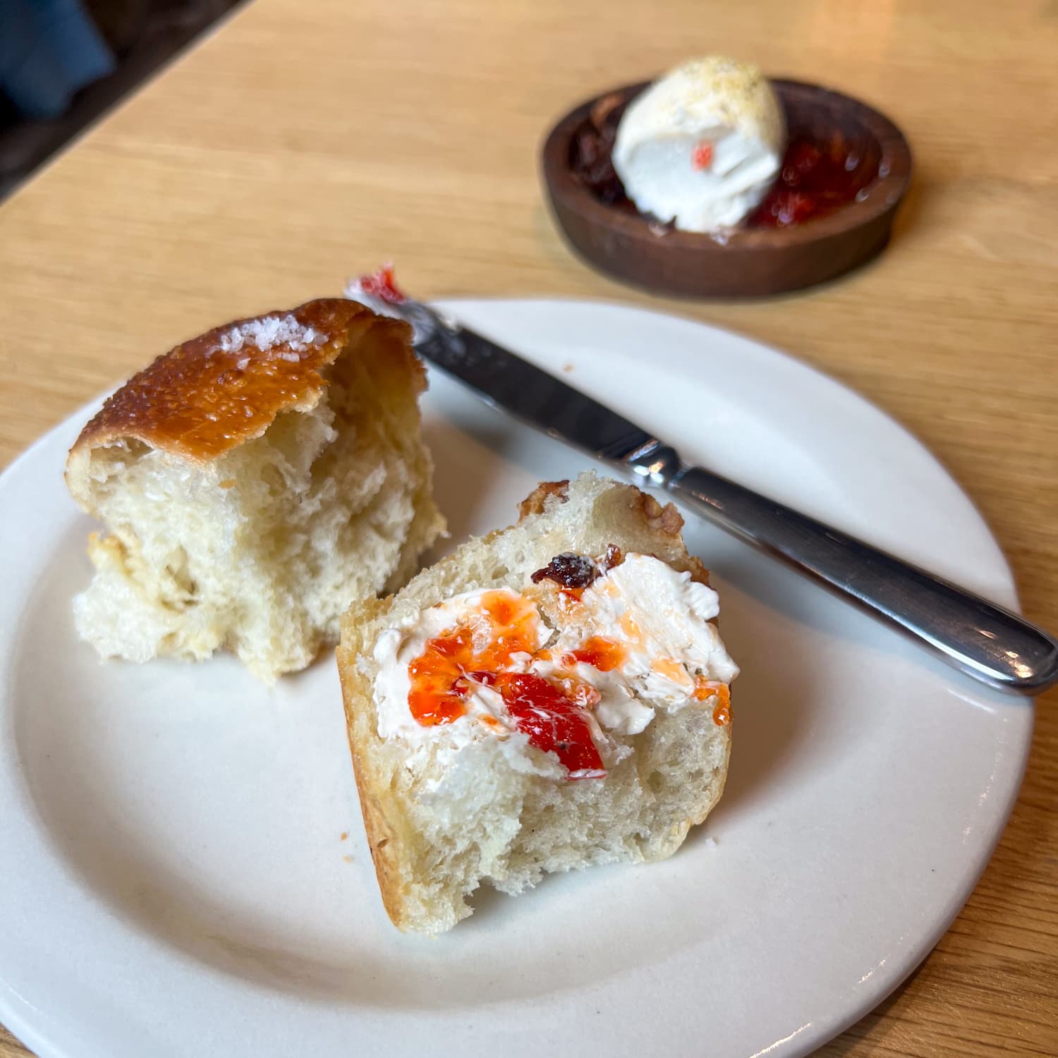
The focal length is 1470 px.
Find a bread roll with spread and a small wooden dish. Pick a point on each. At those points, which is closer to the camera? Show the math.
Bread roll with spread: at (537, 702), depth ≈ 23.3 cm
Small wooden dish: at (740, 247), depth ≈ 33.6 cm
Compare the depths: 23.3 < 33.6
Answer: bread roll with spread
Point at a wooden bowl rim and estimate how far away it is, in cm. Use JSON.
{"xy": [738, 236], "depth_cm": 33.8}
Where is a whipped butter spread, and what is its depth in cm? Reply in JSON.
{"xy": [554, 666], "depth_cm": 23.9}
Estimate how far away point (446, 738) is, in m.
0.234
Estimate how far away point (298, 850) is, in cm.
24.7
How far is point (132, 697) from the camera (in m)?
0.270
